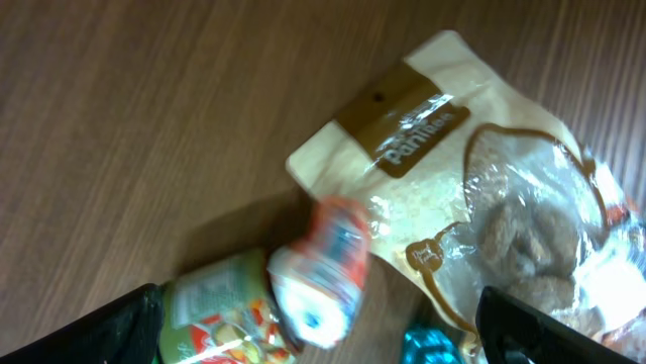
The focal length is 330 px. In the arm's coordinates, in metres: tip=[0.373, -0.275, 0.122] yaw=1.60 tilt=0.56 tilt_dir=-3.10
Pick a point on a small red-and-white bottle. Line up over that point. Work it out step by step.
Small red-and-white bottle: at (323, 264)
Going straight down, the gripper lands at: (321, 270)
Offset right in the image ~ 0.001 m
Offset up in the image ~ 0.002 m
Image right, in the arm's axes = (cos(yaw), sin(yaw)) = (cos(1.60), sin(1.60)) = (-0.029, 1.000)
Image up, in the arm's axes = (-sin(yaw), cos(yaw)) = (-1.000, -0.029)
Move = offset right * image right + offset up * image up = 0.001 * (-0.029, 1.000) + 0.002 * (-1.000, -0.029) = (-0.002, 0.001) m
Target = tip + move = (0.373, -0.275) + (-0.002, 0.001) = (0.371, -0.274) m
Distance to move = sqrt((-0.002)**2 + 0.001**2) = 0.002 m
Already lined up (within 0.02 m)? 0.002 < 0.02, so yes
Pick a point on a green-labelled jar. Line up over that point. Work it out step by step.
Green-labelled jar: at (217, 313)
Going straight down, the gripper lands at: (321, 270)
Offset right in the image ~ -0.051 m
Offset up in the image ~ -0.023 m
Image right, in the arm's axes = (cos(yaw), sin(yaw)) = (cos(1.60), sin(1.60)) = (-0.029, 1.000)
Image up, in the arm's axes = (-sin(yaw), cos(yaw)) = (-1.000, -0.029)
Move = offset right * image right + offset up * image up = -0.051 * (-0.029, 1.000) + (-0.023) * (-1.000, -0.029) = (0.024, -0.050) m
Target = tip + move = (0.373, -0.275) + (0.024, -0.050) = (0.397, -0.325) m
Distance to move = sqrt(0.024**2 + (-0.050)**2) = 0.055 m
Already lined up (within 0.02 m)? 0.055 >= 0.02, so no
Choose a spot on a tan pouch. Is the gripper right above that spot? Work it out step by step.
Tan pouch: at (485, 203)
Going straight down, the gripper lands at: (321, 270)
Offset right in the image ~ 0.100 m
Offset up in the image ~ 0.035 m
Image right, in the arm's axes = (cos(yaw), sin(yaw)) = (cos(1.60), sin(1.60)) = (-0.029, 1.000)
Image up, in the arm's axes = (-sin(yaw), cos(yaw)) = (-1.000, -0.029)
Move = offset right * image right + offset up * image up = 0.100 * (-0.029, 1.000) + 0.035 * (-1.000, -0.029) = (-0.038, 0.099) m
Target = tip + move = (0.373, -0.275) + (-0.038, 0.099) = (0.335, -0.176) m
Distance to move = sqrt((-0.038)**2 + 0.099**2) = 0.106 m
Lined up (within 0.02 m)? 0.106 >= 0.02, so no
